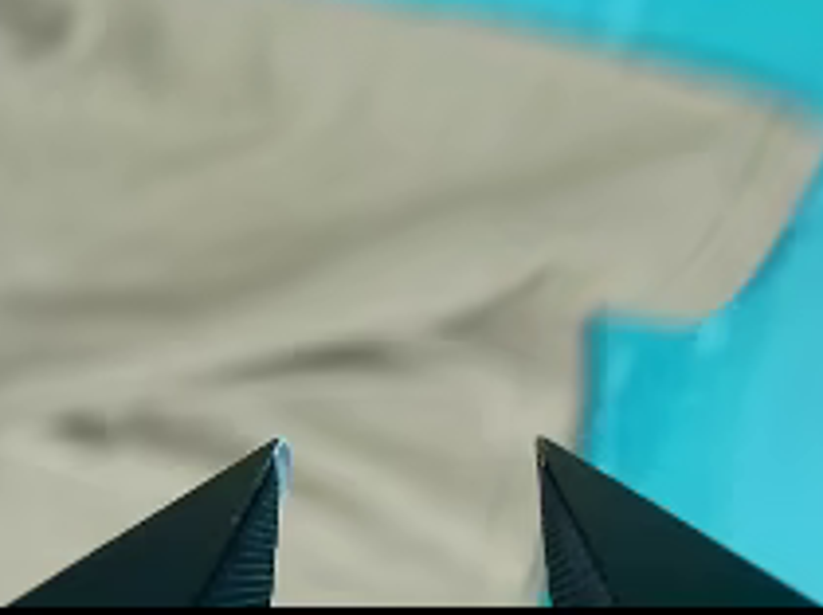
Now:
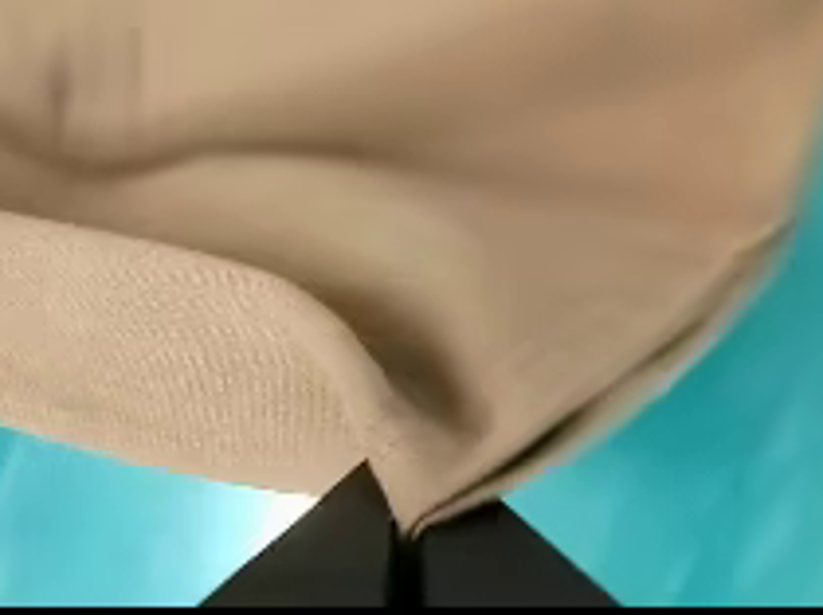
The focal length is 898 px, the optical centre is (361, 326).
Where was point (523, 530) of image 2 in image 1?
on the gripper
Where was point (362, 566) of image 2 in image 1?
on the gripper
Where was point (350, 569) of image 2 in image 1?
on the gripper
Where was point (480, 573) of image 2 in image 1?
on the gripper
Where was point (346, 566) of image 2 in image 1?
on the gripper
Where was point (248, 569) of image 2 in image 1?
on the gripper
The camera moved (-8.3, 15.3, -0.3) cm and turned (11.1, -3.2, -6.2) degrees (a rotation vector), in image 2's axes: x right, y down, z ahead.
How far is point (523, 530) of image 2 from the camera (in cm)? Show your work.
Same point in image 1: it moves with the camera, so can't triangulate
Estimated depth ≈ 12.5 cm
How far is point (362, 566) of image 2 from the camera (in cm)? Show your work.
Same point in image 1: it moves with the camera, so can't triangulate
Estimated depth ≈ 11.4 cm
